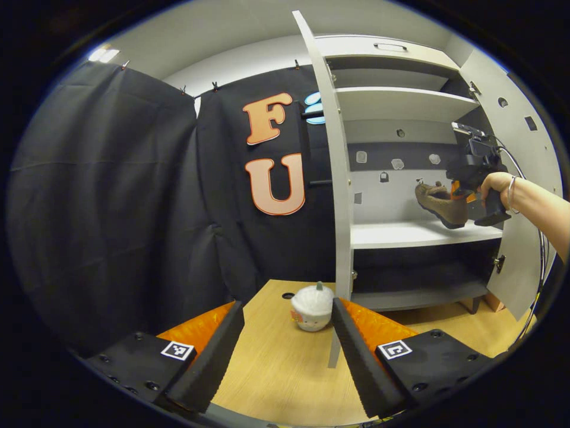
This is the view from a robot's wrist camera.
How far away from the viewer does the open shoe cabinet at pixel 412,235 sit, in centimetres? 45.9cm.
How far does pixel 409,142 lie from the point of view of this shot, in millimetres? 622mm.
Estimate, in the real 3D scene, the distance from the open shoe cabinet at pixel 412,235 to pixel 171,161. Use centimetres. 127.0cm.
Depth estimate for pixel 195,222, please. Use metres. 1.064m.
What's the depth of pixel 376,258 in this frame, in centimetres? 70.1cm.
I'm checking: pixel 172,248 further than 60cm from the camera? Yes.
